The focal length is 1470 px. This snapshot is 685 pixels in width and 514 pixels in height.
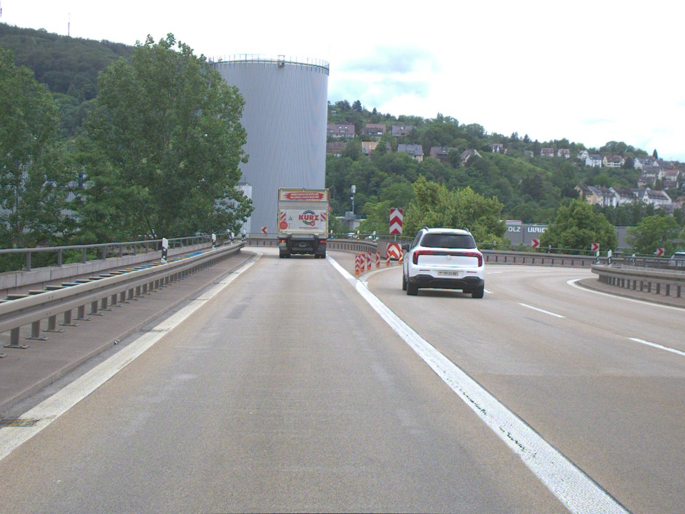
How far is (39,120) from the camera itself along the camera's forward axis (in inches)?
2975

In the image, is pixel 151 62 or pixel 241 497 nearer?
pixel 241 497

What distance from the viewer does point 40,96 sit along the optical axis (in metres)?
75.2

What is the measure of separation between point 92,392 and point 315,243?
2339 inches

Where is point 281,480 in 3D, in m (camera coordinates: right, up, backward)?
(-0.38, -1.39, -9.17)

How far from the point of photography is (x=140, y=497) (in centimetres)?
843

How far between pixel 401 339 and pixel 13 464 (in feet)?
39.5

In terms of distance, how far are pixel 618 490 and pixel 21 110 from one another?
69.4 metres

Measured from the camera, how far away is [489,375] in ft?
52.9

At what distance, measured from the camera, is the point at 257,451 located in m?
10.3

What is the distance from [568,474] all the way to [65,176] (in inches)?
2655

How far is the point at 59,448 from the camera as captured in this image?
10.2m

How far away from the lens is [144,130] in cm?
7882

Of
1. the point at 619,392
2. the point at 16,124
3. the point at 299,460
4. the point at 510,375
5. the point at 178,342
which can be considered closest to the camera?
the point at 299,460

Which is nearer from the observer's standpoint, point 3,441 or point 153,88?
point 3,441

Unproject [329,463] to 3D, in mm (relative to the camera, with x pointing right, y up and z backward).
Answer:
(-86, -1366, -9780)

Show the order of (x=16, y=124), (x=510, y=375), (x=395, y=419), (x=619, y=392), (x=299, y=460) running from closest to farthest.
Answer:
1. (x=299, y=460)
2. (x=395, y=419)
3. (x=619, y=392)
4. (x=510, y=375)
5. (x=16, y=124)

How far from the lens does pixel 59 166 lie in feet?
245

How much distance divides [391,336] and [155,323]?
12.6ft

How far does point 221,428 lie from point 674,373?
23.4 feet

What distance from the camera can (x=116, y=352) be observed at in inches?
708

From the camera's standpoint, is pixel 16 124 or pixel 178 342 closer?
pixel 178 342

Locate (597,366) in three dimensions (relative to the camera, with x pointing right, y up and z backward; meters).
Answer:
(3.04, -1.30, -17.54)
